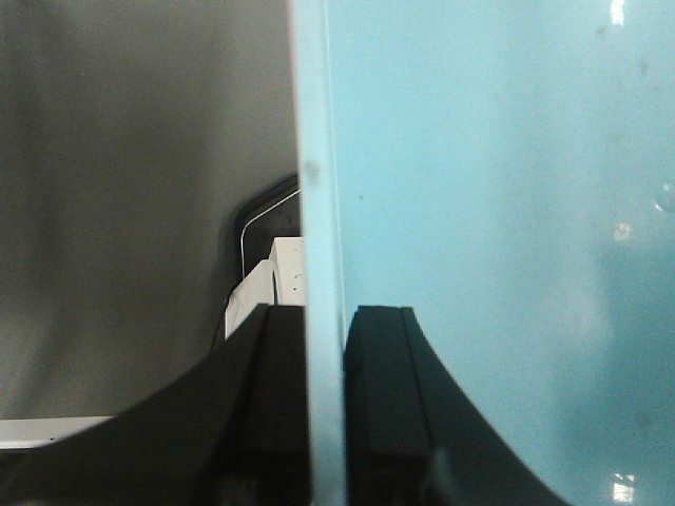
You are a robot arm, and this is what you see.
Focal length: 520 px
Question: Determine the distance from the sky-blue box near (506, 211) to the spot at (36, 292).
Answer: Approx. 103.0 centimetres

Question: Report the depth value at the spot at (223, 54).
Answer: Approx. 103.1 centimetres

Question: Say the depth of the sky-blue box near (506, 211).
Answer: Approx. 19.1 centimetres

